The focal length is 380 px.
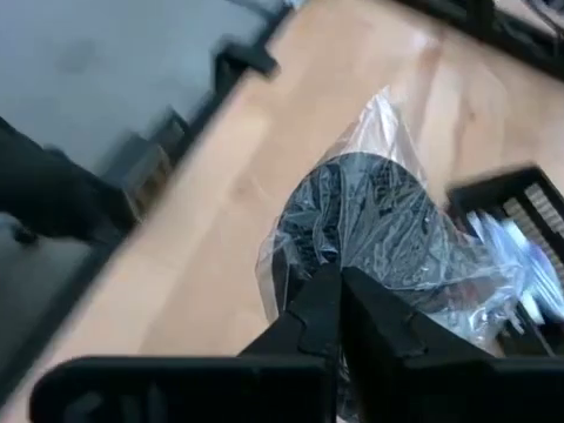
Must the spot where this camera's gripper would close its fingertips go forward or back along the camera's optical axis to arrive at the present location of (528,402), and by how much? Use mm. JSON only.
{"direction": "back", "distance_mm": 75}

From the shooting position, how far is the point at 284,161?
0.33 m

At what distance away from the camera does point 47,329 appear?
0.23 meters

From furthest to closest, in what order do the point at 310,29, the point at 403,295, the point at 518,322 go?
the point at 310,29, the point at 518,322, the point at 403,295

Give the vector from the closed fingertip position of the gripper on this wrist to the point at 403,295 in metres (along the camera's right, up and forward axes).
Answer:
(0.021, -0.006, 0.003)

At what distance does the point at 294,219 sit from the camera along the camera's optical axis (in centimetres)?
12.0

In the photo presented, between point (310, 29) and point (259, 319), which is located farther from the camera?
point (310, 29)

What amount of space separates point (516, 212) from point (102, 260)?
346mm

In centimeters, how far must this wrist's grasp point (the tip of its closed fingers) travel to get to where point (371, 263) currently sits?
1.3

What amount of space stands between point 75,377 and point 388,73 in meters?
0.43

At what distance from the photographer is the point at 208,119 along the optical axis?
1.078ft

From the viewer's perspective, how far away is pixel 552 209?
31.5 centimetres

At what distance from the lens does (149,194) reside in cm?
26.4

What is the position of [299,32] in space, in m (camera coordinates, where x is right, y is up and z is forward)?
(0.019, 0.192, 0.408)

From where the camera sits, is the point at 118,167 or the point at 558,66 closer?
the point at 118,167

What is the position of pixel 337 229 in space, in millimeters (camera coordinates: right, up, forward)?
(17, -6, 117)

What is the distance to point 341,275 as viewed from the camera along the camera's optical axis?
94 millimetres

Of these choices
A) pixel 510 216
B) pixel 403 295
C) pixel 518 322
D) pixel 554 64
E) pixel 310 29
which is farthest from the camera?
pixel 554 64

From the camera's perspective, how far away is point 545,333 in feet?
0.94

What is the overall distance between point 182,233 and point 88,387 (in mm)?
248

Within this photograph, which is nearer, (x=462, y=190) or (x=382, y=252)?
(x=382, y=252)

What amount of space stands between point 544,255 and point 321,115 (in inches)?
9.07

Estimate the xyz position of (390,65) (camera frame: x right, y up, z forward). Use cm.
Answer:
(12.1, 16.3, 41.9)

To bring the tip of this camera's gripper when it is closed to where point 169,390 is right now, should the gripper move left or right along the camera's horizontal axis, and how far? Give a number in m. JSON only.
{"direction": "left", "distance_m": 0.026}

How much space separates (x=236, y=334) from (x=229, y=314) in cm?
1.4

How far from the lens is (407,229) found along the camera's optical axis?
11.8 cm

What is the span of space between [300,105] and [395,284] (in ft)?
0.91
